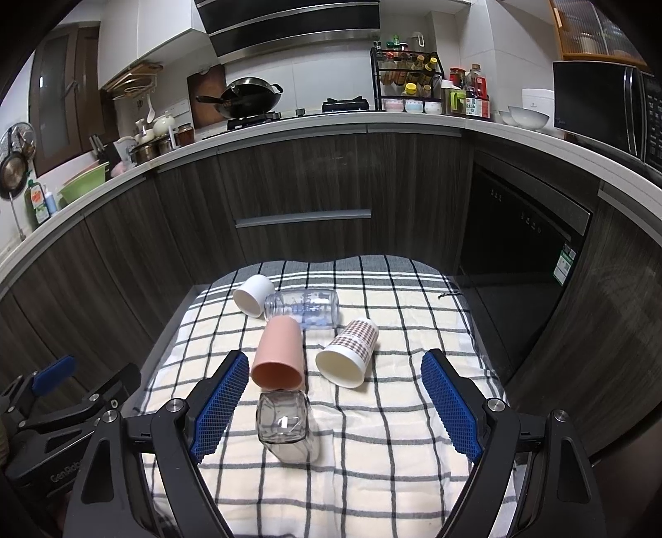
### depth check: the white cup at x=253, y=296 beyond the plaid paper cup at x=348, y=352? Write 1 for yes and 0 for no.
1

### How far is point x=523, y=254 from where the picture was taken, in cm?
55.6

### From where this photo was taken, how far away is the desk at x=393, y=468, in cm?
24.7

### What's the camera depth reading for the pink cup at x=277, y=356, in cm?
32.4

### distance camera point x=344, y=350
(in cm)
32.7

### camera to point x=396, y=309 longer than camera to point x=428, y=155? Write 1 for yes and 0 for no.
0

